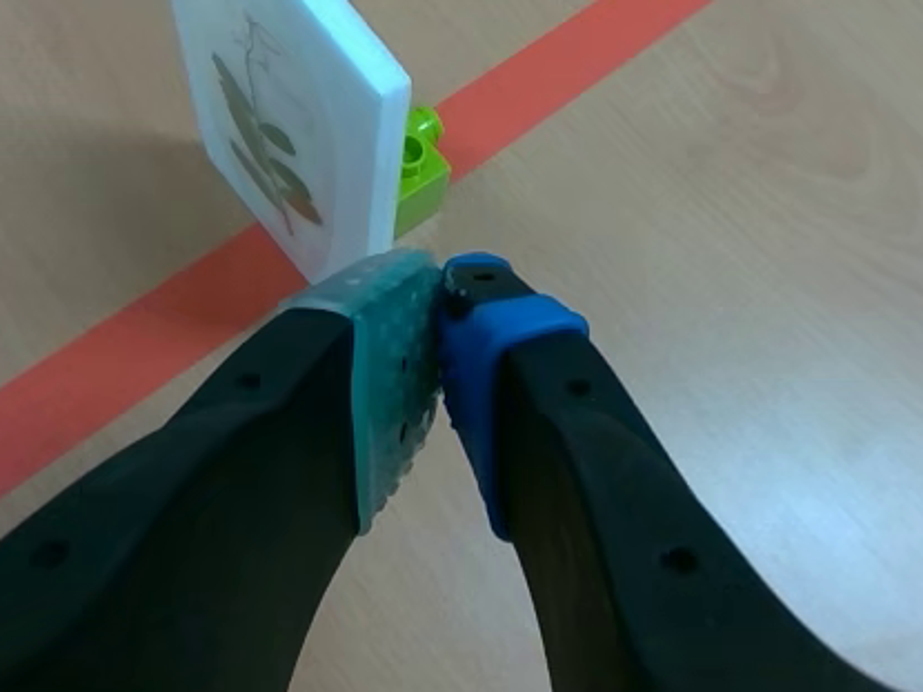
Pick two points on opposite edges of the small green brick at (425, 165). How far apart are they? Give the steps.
Actual size ≈ 2.7 cm
Edges: (419, 223), (432, 108)
Size in pixels = √((432 - 419)² + (223 - 108)²) = 116 px
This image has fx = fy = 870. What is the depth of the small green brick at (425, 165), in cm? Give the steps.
Depth = focal length · actual size / size in pixels = 870 · 2.7 / 116 = 20.2 cm
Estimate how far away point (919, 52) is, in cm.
25.8
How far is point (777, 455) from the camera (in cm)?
20.3
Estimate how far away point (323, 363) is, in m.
0.096
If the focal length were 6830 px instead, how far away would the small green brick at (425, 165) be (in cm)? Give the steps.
Depth = focal length · actual size / size in pixels = 6830 · 2.7 / 116 = 159.0 cm
